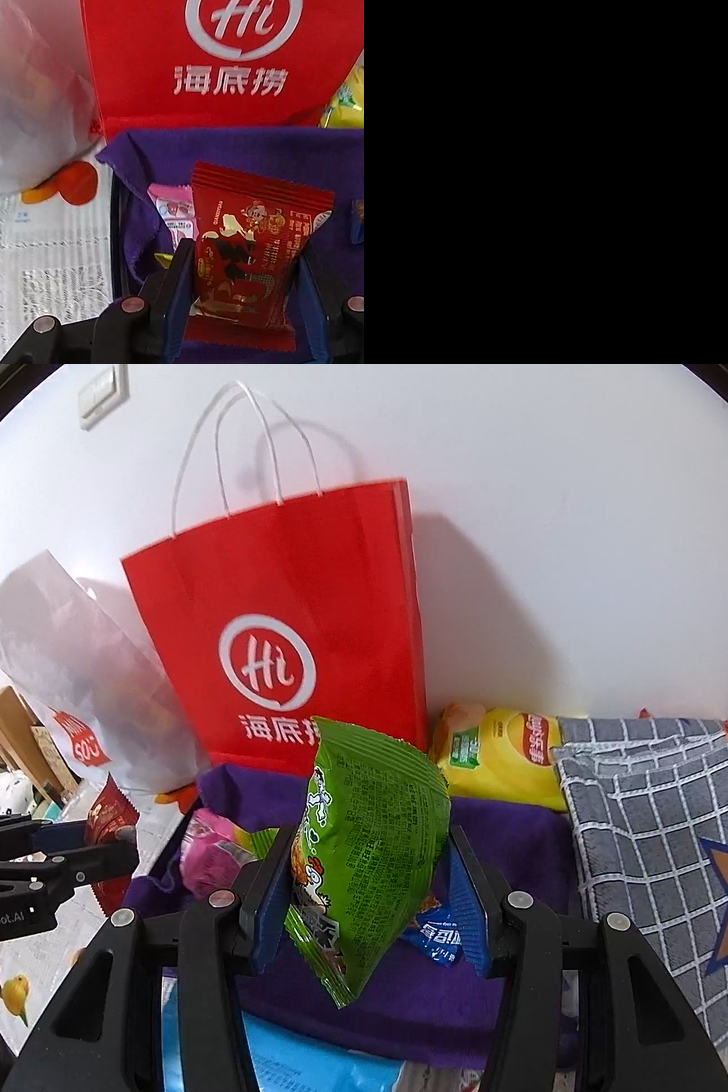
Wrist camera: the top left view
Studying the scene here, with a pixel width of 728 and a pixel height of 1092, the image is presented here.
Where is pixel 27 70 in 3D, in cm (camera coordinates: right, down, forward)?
(-12.4, -8.2, 20.3)

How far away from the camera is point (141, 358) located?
0.225ft

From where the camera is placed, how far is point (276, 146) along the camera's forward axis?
11.36 inches

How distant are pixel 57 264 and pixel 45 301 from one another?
0.034 m

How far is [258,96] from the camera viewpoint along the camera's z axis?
0.253 metres

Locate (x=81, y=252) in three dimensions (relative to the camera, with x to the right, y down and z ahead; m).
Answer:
(-0.088, 0.059, 0.246)

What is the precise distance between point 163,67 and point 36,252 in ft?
0.616

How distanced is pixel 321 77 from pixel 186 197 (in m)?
0.159

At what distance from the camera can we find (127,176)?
25.2cm

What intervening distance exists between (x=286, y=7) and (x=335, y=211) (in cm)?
19.4

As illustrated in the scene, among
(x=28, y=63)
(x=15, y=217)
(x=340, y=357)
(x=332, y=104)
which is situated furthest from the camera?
(x=332, y=104)

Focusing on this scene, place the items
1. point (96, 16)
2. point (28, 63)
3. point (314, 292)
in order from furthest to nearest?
point (28, 63)
point (96, 16)
point (314, 292)

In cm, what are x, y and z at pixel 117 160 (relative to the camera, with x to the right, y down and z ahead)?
(-5.4, -1.7, 25.2)

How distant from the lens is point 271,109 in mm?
267

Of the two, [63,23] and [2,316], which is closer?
[2,316]

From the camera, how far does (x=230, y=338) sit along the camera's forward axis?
110 millimetres

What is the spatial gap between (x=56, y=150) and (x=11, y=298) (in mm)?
137

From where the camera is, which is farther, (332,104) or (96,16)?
(332,104)

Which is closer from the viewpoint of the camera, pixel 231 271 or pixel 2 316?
pixel 231 271

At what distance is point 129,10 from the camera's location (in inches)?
6.94

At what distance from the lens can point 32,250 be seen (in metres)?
0.241

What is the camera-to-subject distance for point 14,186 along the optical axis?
0.829 ft

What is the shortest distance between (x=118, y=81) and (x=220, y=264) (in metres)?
0.176
